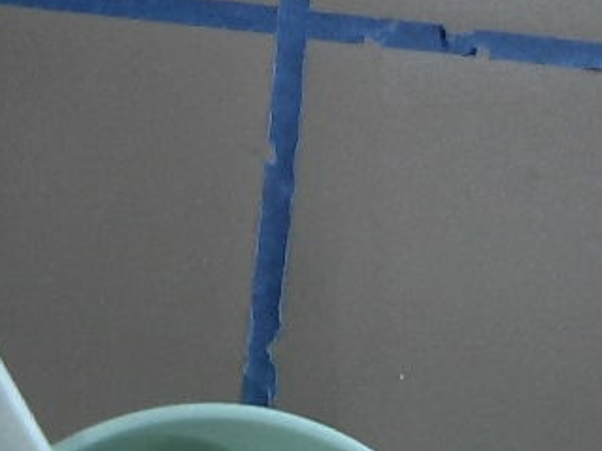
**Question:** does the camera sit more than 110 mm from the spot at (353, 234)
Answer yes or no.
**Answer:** Yes

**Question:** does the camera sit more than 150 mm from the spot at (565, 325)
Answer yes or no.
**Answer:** Yes

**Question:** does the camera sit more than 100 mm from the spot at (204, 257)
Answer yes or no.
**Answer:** Yes

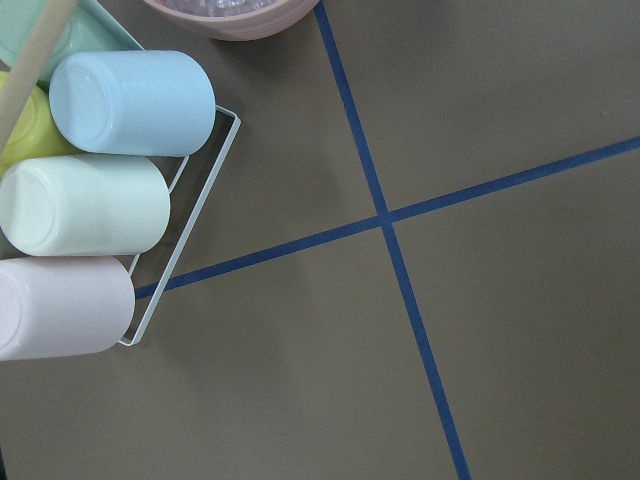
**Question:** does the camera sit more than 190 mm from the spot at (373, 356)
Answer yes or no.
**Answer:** Yes

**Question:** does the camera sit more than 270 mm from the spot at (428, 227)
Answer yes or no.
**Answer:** Yes

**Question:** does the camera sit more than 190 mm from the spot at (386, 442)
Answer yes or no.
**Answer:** Yes

